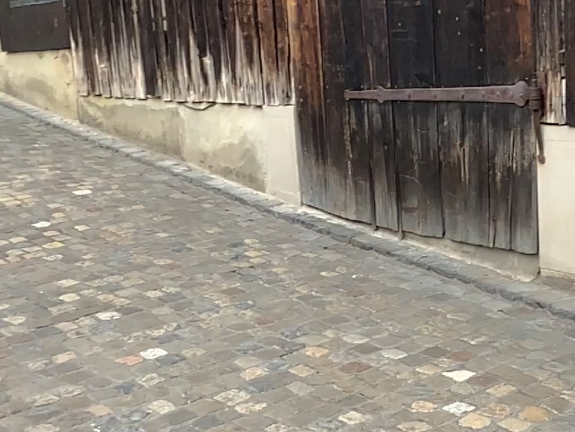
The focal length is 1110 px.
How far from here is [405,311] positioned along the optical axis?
4.35 m

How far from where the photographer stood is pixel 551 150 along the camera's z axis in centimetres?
428

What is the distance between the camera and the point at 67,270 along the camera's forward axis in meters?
5.06

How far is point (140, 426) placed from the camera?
3.43 m

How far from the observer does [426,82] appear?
16.0 feet

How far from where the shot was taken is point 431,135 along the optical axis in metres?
4.89

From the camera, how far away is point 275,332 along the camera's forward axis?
4.18m
